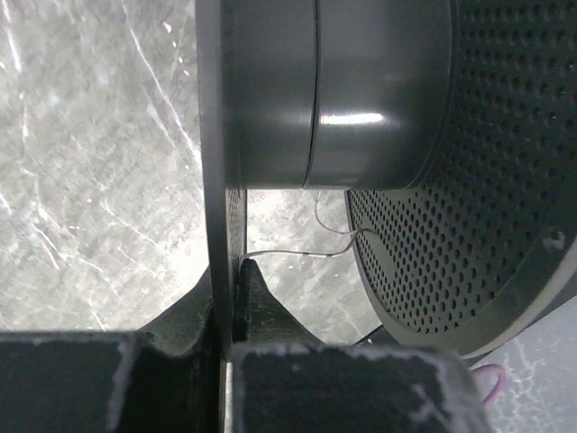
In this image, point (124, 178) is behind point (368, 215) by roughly 0.09 m.
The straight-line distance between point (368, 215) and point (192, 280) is 0.19 m.
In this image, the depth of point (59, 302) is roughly 0.31 m.
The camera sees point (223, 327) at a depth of 0.08 m.
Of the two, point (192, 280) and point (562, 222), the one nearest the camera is point (562, 222).
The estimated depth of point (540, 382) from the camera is 0.48 m.
